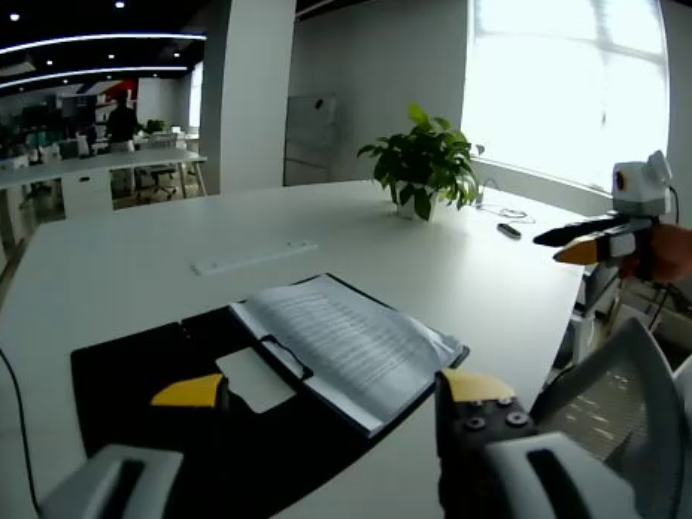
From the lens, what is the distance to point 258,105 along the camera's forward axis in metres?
2.682

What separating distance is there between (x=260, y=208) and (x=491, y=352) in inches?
32.90

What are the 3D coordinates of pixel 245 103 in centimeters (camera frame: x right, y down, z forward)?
(-94.3, -145.6, 258.5)

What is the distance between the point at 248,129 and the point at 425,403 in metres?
2.949

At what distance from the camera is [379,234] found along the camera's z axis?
0.875 metres

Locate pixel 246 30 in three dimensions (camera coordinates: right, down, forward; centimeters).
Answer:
(-90.9, -211.0, 224.0)

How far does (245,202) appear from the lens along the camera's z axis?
1.069 metres

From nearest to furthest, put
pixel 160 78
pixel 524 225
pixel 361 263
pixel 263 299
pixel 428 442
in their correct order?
pixel 428 442 < pixel 263 299 < pixel 361 263 < pixel 524 225 < pixel 160 78

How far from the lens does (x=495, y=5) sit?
179.1cm

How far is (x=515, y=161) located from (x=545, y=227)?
4.344 feet

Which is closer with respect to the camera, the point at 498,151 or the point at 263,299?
the point at 263,299

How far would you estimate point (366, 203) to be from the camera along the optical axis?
118.2cm

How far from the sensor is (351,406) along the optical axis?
1.050 ft

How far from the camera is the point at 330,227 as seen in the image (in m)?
0.891

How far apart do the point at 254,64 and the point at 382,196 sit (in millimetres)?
2167

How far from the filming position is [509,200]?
61.72 inches

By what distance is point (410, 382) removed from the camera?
355mm

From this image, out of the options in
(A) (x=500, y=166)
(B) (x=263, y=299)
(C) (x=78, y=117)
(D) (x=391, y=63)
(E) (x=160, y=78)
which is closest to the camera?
(B) (x=263, y=299)

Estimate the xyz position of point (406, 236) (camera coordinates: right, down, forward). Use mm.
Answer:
(170, -64, 874)

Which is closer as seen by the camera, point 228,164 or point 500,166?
point 500,166

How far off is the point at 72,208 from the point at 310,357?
7.562 ft

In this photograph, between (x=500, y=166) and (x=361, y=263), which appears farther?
(x=500, y=166)

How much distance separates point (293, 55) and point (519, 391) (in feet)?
14.819
